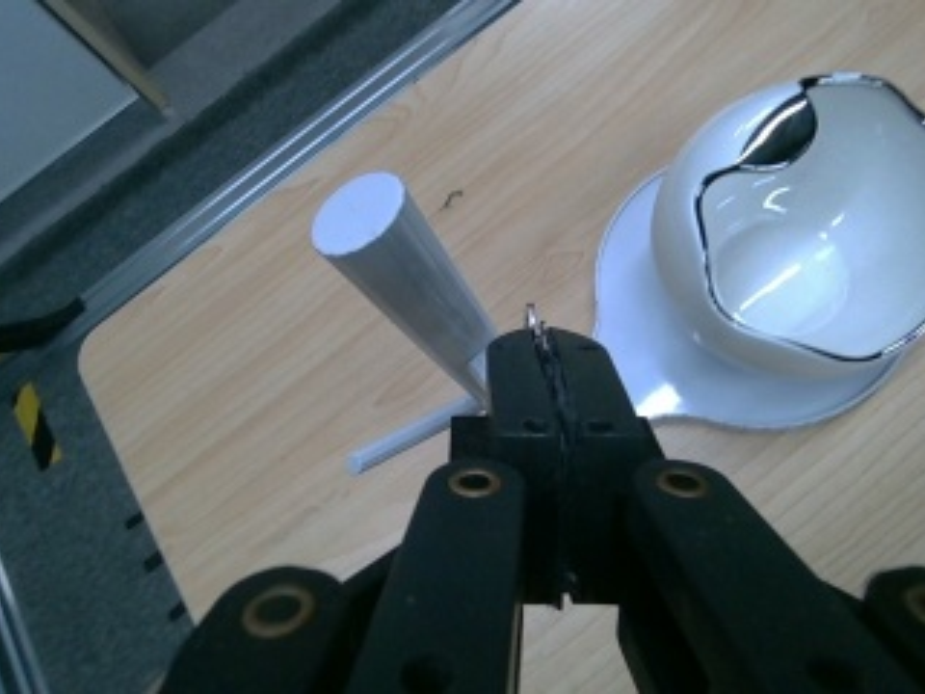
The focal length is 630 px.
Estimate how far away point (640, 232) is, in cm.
36.6
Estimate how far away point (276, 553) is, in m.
0.363
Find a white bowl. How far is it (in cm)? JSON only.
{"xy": [816, 215], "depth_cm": 33.5}
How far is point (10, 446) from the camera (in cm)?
116.5
